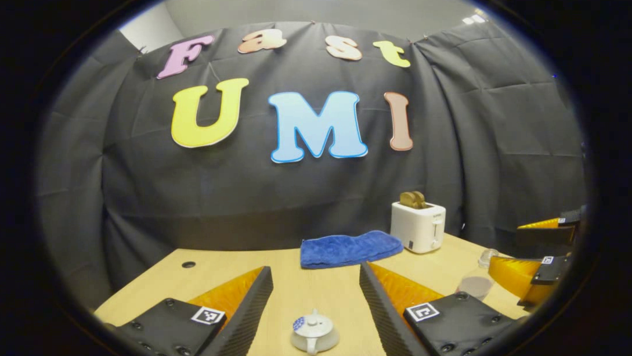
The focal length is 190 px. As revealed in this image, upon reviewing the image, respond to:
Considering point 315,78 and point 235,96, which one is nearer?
point 235,96

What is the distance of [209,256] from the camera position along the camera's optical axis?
1.963 feet

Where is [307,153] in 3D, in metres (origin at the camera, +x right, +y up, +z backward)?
(-0.033, 0.108, -0.698)

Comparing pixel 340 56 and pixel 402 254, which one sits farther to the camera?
pixel 340 56

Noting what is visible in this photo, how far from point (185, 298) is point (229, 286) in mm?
450

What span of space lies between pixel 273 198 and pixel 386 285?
0.614 meters

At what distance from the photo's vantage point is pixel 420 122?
2.508ft

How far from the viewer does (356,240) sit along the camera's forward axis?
672mm

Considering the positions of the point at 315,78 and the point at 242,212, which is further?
the point at 315,78

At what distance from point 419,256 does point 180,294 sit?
2.516ft

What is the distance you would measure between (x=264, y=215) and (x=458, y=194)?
955 mm

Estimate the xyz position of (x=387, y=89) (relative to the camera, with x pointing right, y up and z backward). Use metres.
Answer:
(0.345, 0.486, -0.748)

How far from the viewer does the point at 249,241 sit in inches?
26.54

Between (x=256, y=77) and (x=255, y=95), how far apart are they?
0.370 ft

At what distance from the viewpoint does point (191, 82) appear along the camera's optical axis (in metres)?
0.604

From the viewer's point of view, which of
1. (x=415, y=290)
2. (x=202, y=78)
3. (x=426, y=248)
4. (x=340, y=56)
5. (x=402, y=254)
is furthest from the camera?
(x=340, y=56)

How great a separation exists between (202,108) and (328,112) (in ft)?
1.734

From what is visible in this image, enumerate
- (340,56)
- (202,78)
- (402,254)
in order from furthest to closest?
(340,56)
(202,78)
(402,254)

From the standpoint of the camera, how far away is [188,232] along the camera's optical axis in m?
0.616

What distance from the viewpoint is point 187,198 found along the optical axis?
0.602 metres

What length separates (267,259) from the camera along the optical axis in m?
0.605

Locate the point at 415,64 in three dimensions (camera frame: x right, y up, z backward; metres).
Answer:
(0.584, 0.767, -0.775)

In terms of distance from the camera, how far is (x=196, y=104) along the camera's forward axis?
0.599m
